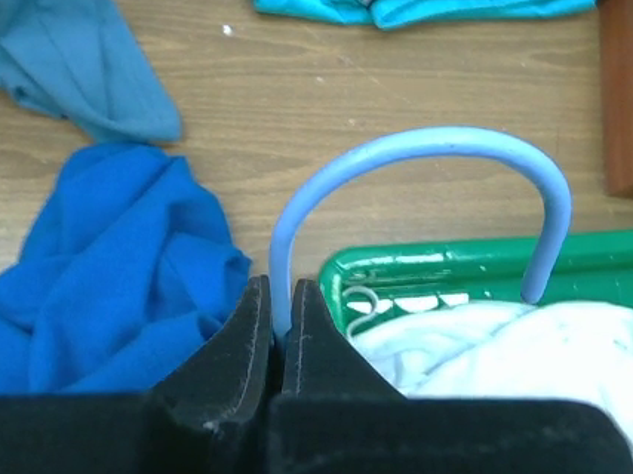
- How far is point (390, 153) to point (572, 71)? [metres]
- 0.335 metres
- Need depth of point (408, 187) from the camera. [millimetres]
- 349 millimetres
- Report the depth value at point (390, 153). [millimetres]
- 95 millimetres
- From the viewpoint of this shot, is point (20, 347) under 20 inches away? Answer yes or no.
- yes
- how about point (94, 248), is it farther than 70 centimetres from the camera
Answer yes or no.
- no
